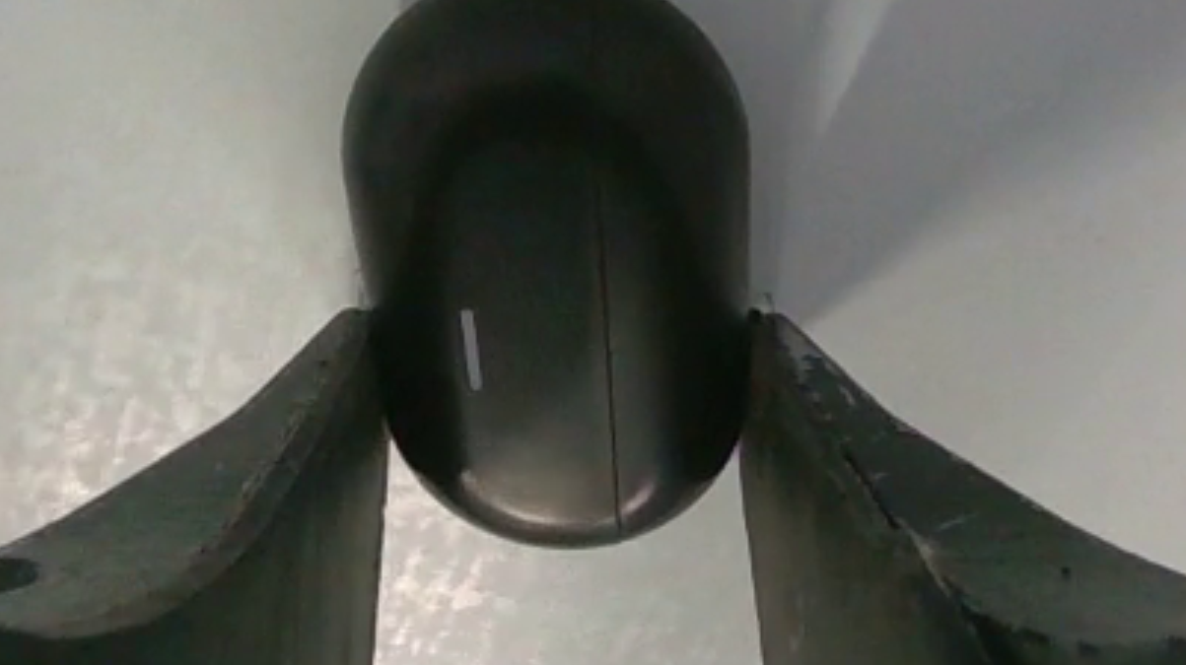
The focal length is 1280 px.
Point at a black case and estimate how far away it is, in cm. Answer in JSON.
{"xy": [551, 220], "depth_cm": 11.7}
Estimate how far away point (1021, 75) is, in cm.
13.5
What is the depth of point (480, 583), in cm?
17.3
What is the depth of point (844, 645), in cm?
9.3
